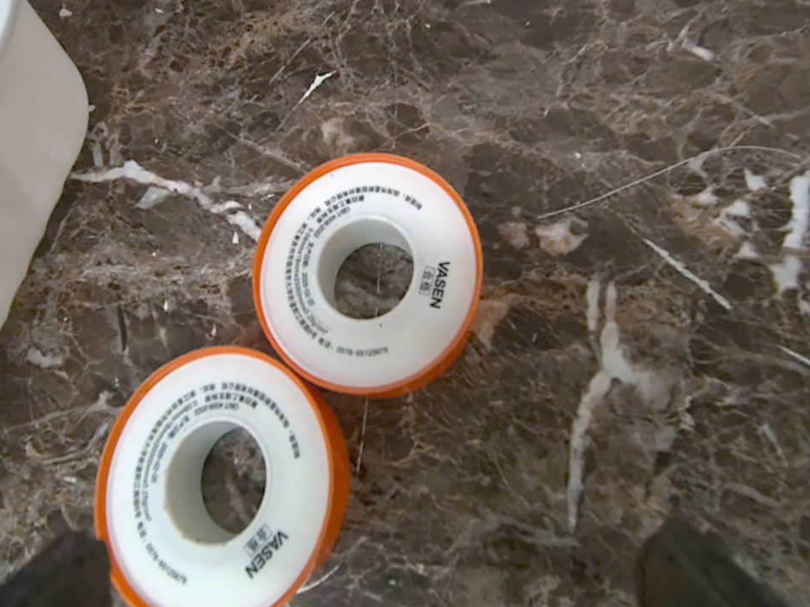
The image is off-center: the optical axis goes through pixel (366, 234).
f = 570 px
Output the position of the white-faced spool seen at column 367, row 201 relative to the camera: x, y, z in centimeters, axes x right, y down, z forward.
[-0.2, -0.9, 18.5]
